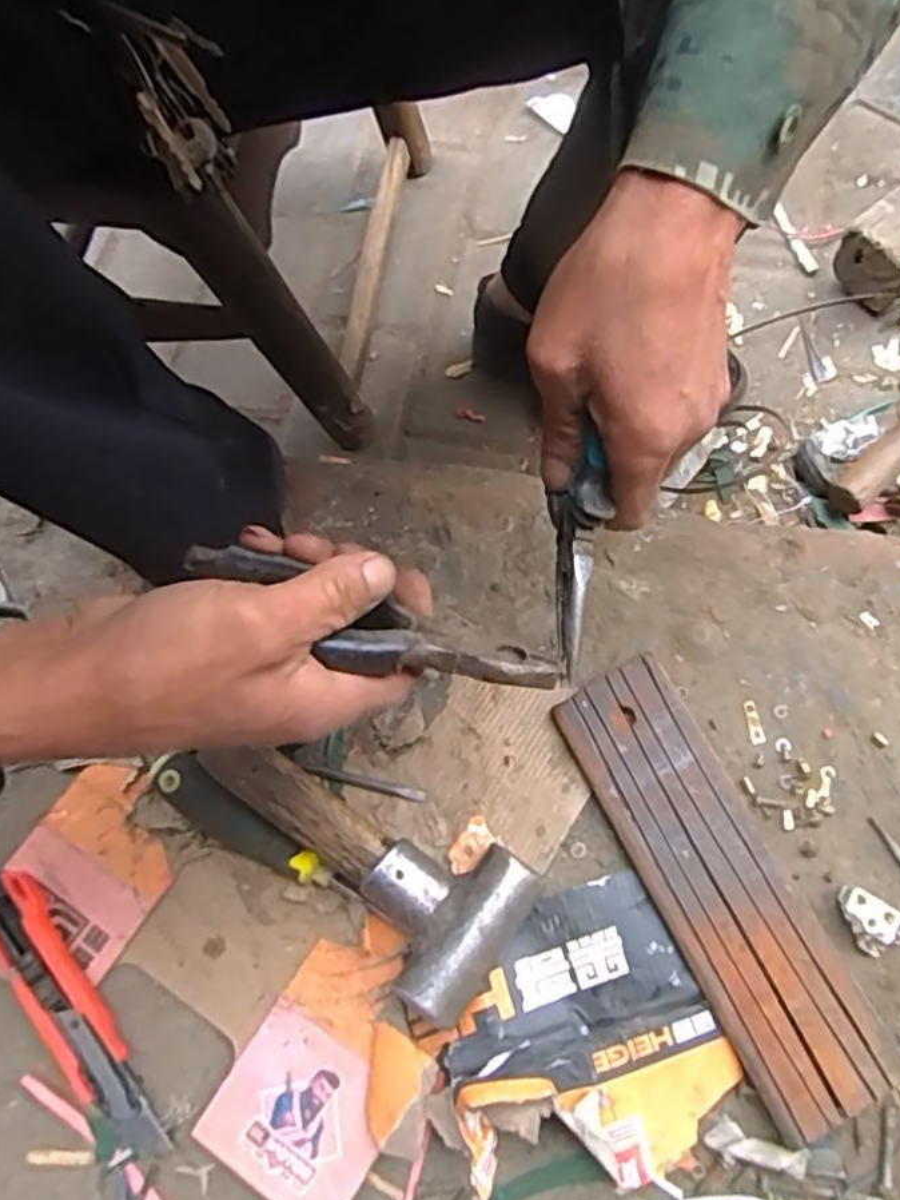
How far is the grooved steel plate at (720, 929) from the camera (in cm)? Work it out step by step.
Endpoints: (599, 674), (847, 1121)
Physical size: about 28.9 cm
Size in the image = sqrt((847 - 599)^2 + (1121 - 674)^2) = 511 px
Focal length: about 780 px
Depth = focal length * physical size / size in the image = 780 * 28.9 / 511 = 44.1 cm
